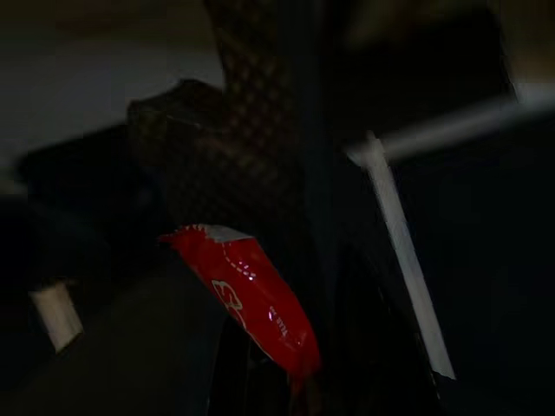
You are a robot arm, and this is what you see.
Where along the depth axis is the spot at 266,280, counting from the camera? It's about 2.7 in away.
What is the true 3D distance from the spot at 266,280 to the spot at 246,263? Roughly 0.2 in.
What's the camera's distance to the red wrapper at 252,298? Maybe 2.6 in.
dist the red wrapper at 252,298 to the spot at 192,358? It comes to 2.0 in.
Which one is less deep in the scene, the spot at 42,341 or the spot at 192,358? Going with the spot at 192,358.
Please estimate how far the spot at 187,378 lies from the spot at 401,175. Just about 22.4 in.
